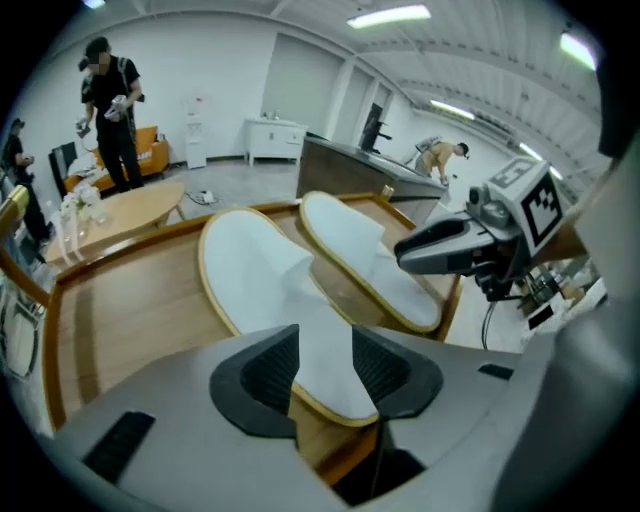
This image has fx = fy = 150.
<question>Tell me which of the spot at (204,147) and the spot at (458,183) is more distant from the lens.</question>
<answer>I'd go with the spot at (458,183).</answer>
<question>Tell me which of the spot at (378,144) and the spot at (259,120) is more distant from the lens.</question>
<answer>I'd go with the spot at (378,144).</answer>
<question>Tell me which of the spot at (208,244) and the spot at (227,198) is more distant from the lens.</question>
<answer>I'd go with the spot at (227,198).</answer>
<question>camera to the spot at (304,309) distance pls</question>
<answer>The depth is 0.5 feet.</answer>
